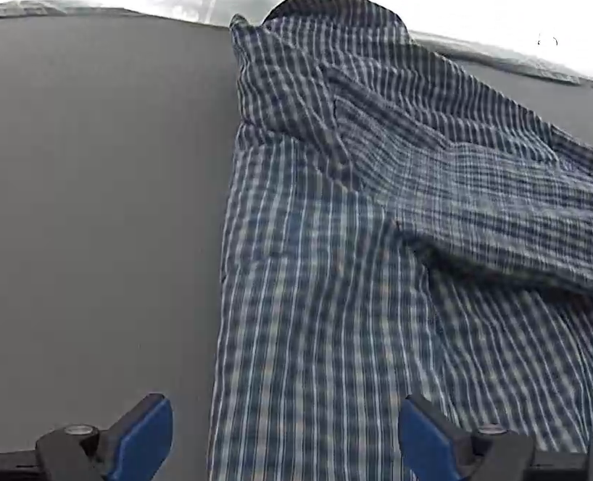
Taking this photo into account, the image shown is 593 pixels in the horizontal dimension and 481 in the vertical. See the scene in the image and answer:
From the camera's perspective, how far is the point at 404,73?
493mm

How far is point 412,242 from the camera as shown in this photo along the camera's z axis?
34.3 centimetres

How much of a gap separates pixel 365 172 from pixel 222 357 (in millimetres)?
174

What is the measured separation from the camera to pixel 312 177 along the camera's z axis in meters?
0.37

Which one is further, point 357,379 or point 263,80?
point 263,80

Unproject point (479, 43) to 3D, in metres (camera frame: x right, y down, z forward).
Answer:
(0.235, -0.256, 0.636)

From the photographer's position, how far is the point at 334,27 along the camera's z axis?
52.1cm

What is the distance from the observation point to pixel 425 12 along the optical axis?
1.977 feet

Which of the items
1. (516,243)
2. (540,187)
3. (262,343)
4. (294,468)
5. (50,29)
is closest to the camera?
(294,468)

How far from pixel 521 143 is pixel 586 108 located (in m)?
0.23

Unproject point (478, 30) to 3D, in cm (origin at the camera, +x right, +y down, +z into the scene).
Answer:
(22.9, -26.8, 62.0)

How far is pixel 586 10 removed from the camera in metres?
0.59

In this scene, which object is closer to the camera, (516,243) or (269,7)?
(516,243)

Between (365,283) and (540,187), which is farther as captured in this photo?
(540,187)

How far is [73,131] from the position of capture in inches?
16.28

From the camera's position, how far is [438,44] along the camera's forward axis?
0.63 meters

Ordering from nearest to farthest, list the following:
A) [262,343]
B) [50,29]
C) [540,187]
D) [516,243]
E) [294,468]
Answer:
[294,468]
[262,343]
[516,243]
[540,187]
[50,29]

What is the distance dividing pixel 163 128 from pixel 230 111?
0.213 feet

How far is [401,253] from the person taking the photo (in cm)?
33.8

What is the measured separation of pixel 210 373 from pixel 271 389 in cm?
4.2

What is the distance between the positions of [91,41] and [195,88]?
0.15 m

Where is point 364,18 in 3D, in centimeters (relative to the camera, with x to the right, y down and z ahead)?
(7.0, -23.0, 52.5)

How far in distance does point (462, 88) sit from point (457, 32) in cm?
16.2
